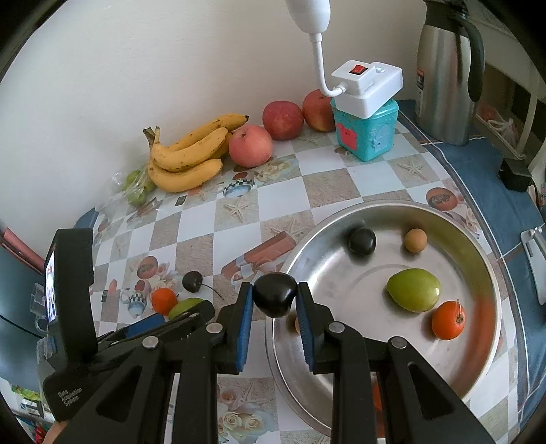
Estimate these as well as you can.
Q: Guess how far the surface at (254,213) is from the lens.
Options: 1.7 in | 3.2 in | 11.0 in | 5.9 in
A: 11.0 in
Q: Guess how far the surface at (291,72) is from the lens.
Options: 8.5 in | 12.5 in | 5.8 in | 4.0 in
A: 12.5 in
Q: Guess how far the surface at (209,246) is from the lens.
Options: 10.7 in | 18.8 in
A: 10.7 in
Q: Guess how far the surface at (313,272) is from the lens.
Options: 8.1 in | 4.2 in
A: 8.1 in
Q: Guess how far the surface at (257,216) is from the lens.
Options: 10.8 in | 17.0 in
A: 10.8 in
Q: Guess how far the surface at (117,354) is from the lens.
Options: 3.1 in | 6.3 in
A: 3.1 in
